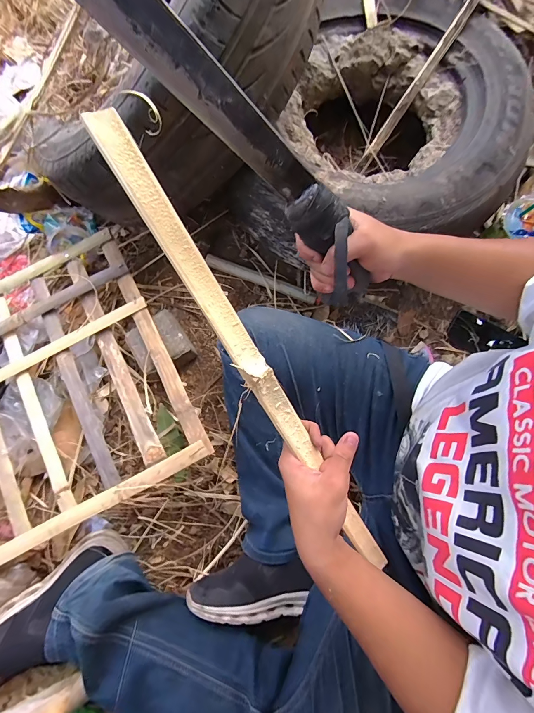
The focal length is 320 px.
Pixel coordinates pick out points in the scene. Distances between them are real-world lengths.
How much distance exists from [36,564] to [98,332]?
436mm

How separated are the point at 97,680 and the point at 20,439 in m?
0.410

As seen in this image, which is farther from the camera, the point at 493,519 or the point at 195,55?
the point at 493,519

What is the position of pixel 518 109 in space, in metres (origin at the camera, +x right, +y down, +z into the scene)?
(0.436, -0.429, 0.560)

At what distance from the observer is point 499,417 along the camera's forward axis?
0.279m

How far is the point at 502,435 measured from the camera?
0.271 meters

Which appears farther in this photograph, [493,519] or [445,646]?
[445,646]

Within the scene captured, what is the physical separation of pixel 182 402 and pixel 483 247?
1.553 ft

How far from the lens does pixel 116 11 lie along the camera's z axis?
0.199 metres

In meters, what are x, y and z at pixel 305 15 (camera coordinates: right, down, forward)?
(0.054, -0.481, 0.455)

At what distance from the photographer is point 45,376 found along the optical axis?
0.677 metres

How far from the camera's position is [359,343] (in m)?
0.540

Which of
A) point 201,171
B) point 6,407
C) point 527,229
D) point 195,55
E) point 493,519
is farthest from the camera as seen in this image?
point 6,407

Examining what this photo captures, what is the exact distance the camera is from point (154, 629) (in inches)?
19.07

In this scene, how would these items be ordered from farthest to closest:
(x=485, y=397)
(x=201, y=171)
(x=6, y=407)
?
(x=6, y=407) → (x=201, y=171) → (x=485, y=397)

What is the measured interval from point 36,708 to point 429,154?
107.5 cm

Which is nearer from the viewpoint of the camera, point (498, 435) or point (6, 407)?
point (498, 435)

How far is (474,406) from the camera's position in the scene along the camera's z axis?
32.2 cm

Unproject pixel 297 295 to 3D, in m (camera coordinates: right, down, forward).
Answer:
(0.065, -0.128, 0.681)

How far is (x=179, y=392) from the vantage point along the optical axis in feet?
1.842

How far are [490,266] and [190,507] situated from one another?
61.2 cm

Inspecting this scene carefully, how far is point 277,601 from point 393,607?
0.864ft

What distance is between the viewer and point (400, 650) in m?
0.293
